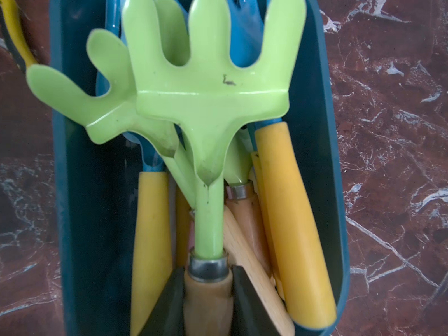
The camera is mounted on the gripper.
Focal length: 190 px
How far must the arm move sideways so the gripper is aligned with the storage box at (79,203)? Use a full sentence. To line the gripper up with the storage box at (79,203), it needs to move 2.7 inches to the left.
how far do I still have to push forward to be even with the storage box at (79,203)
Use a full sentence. Only counting the approach direction, the storage box at (79,203) is forward of the fingertip plane by 0.8 inches.
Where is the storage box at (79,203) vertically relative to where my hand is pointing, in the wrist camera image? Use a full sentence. In the end effector frame, the vertical misalignment between the approach axis and the storage box at (79,203) is 1.0 inches up.
